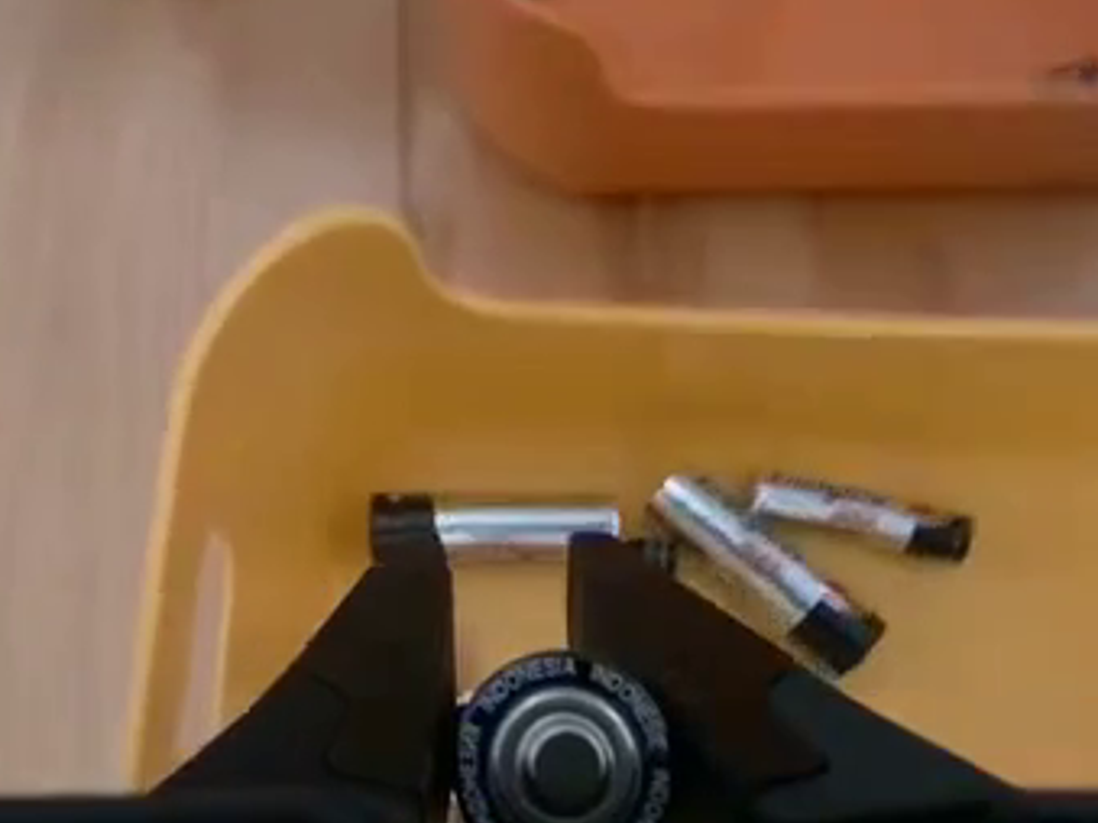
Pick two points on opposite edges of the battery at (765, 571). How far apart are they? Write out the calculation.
True span ≈ 5.0 cm
Opposite edges: (660, 486), (867, 654)
Span in the image = √((867 - 660)² + (654 - 486)²) = 267 px
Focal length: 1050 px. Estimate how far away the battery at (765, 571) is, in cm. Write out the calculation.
Distance = focal length × true span / span in the image = 1050 × 5.0 / 267 = 19.7 cm
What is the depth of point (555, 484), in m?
0.22
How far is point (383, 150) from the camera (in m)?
0.26
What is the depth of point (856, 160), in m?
0.22
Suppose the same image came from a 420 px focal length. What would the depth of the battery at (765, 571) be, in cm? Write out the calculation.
Distance = focal length × true span / span in the image = 420 × 5.0 / 267 = 7.9 cm
